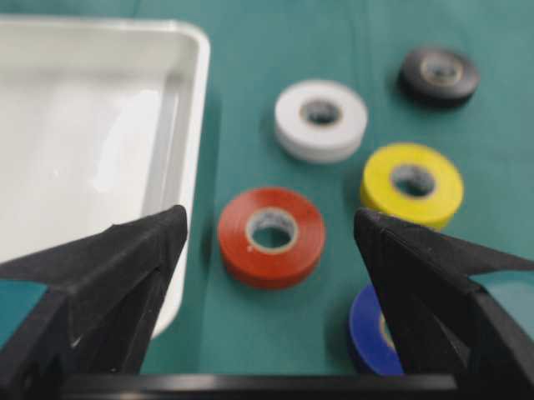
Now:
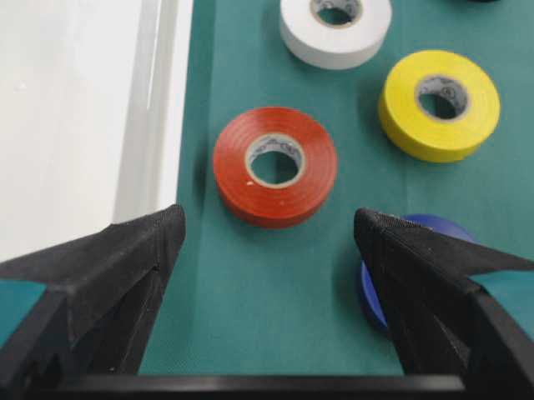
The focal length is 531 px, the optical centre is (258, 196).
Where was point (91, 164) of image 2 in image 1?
hidden
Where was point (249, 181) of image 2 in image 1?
[249, 246]
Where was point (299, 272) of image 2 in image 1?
[294, 327]
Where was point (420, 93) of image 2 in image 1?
[395, 177]
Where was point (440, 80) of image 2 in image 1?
[411, 167]
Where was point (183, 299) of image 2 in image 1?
[189, 350]
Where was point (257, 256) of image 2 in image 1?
[256, 313]
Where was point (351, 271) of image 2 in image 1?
[341, 326]
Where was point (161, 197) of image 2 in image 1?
hidden
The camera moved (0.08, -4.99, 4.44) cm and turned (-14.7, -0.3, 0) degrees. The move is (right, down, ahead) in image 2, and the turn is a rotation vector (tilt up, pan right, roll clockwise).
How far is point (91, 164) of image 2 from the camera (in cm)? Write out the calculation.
Same point in image 1: hidden, so can't triangulate
Depth ≈ 33.0 cm
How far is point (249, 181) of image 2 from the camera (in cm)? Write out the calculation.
Same point in image 1: (249, 246)
Lens distortion: small
Without the rotation = (249, 246) rotated by (14.7, 0.3, 0) degrees = (252, 109)
Disparity in y = 109 − 181 = -72 px
Pixels from centre = 109 − 196 = -87 px
Depth = (focal length × move down − pixels from centre × move ahead) ÷ disparity = (531 × (-4.99) − (-87) × 4.44) ÷ (-72) = (-2649.69 − (-386.28)) ÷ (-72) = -2263.41 ÷ (-72) = 31.4 cm
